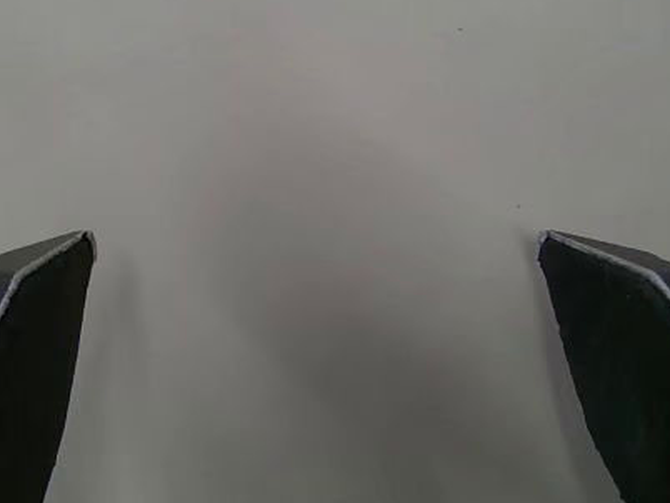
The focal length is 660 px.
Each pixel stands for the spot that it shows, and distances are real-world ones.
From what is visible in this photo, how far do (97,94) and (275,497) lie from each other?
97 mm

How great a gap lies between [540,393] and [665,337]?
0.092 feet

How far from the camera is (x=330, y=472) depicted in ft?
0.323

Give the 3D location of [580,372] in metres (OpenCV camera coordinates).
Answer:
(0.034, 0.017, 0.096)

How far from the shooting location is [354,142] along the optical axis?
0.125 metres

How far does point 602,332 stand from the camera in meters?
0.088

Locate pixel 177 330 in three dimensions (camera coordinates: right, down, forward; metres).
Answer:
(-0.027, 0.014, 0.113)

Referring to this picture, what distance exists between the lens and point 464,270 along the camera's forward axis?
0.359 ft

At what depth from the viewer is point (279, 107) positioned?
132 millimetres

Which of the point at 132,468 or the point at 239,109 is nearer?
the point at 132,468

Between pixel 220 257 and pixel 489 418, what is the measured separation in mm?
52

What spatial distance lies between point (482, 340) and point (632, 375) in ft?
0.086

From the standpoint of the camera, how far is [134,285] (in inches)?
4.65

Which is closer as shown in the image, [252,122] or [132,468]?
[132,468]

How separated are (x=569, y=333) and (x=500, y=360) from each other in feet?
0.034

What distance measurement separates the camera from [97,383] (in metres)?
0.110

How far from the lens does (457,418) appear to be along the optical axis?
0.323 ft

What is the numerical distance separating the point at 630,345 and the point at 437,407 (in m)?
0.030

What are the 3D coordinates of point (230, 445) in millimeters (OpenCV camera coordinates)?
(-16, 30, 102)

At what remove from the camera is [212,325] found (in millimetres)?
112
